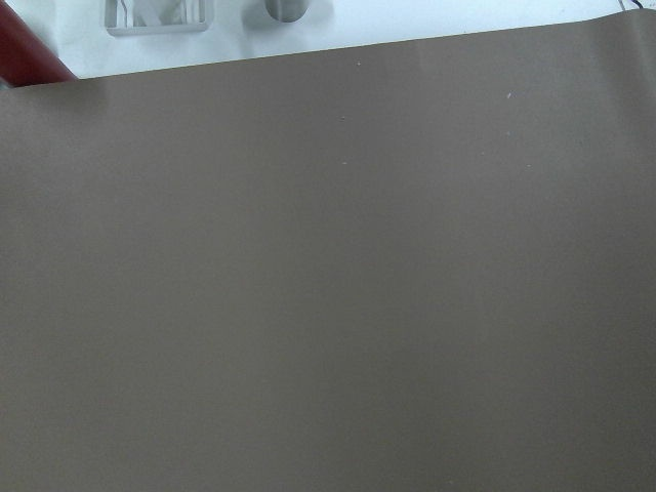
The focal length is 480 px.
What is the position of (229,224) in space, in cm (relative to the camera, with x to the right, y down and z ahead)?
(-9.9, -2.4, 47.3)

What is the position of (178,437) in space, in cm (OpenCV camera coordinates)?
(-13.7, 17.2, 43.5)

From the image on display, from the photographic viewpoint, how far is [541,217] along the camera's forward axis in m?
0.479

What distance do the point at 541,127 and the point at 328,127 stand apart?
223 millimetres

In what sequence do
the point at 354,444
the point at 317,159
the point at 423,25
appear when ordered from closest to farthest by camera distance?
the point at 354,444, the point at 317,159, the point at 423,25

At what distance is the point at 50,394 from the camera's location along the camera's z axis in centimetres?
44.0

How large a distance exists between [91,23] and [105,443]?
511mm

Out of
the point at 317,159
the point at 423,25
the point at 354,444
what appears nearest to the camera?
the point at 354,444

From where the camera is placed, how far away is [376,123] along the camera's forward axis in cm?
49.6

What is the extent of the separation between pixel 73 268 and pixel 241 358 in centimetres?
18.7

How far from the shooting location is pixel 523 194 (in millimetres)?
484

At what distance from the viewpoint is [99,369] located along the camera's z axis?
0.445m

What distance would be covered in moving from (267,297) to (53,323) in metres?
0.203

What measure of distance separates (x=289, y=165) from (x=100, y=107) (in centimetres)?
20.7

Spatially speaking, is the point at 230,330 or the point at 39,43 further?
the point at 39,43

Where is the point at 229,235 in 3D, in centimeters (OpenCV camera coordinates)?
(-9.8, -1.3, 47.1)

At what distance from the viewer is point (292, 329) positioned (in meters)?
0.455

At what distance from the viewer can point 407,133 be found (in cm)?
49.4

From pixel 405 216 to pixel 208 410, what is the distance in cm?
26.4

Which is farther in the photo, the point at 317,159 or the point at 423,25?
the point at 423,25

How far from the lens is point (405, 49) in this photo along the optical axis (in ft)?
1.681

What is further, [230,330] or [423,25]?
[423,25]

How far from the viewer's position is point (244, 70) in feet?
1.656
